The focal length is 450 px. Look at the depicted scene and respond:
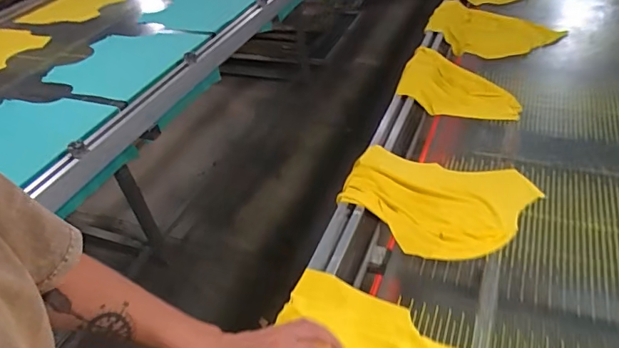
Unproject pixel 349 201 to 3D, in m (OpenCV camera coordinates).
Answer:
(0.079, 0.055, 0.888)

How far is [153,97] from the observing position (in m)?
1.386

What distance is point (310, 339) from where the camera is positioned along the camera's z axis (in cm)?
56.3

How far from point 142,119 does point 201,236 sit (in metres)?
0.868

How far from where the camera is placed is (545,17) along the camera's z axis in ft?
5.262

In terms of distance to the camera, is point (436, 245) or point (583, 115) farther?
point (583, 115)

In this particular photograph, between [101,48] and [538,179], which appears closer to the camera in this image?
[538,179]

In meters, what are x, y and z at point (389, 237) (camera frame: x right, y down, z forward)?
(0.157, 0.125, 0.872)

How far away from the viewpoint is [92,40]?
178.5 cm

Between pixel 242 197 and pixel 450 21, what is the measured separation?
133.4 centimetres

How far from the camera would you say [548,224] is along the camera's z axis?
822 millimetres

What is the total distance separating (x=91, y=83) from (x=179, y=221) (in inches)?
32.14

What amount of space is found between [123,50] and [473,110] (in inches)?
53.48

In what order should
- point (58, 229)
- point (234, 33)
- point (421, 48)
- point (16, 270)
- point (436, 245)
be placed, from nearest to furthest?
point (16, 270) → point (58, 229) → point (436, 245) → point (421, 48) → point (234, 33)

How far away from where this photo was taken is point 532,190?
2.902 feet

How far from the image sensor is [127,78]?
1633 millimetres

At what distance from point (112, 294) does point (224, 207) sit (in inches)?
69.25

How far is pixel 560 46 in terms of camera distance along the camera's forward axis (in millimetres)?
1359

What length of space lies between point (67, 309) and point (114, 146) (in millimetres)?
833

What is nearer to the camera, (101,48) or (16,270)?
(16,270)

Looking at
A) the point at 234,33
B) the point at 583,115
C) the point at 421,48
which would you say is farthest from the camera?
the point at 234,33

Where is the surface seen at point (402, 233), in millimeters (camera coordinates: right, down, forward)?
(174, 112, 837)

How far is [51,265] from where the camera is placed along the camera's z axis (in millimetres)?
420
